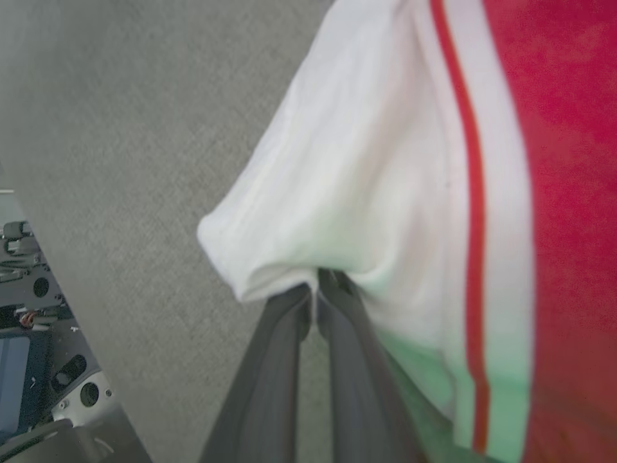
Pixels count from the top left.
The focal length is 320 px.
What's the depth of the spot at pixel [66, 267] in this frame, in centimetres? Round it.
15 cm.
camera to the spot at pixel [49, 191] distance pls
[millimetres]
159 mm.
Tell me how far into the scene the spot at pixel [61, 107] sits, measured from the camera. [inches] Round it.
6 in.
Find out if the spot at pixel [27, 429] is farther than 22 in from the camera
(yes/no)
No.
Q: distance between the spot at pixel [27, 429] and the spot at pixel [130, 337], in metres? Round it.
0.30 m.
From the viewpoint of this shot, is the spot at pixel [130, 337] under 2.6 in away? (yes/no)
No.
